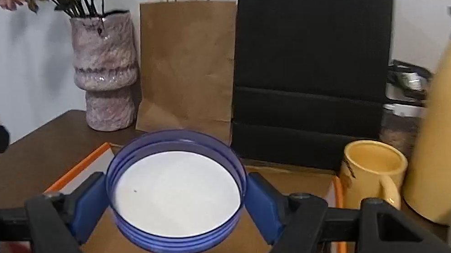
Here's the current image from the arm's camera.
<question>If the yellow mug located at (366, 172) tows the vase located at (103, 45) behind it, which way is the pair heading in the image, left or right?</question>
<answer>right</answer>
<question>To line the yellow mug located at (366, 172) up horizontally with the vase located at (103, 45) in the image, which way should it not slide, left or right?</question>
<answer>right</answer>
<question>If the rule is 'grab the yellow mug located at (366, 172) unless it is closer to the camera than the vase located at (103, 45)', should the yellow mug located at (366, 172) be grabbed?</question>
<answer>no</answer>
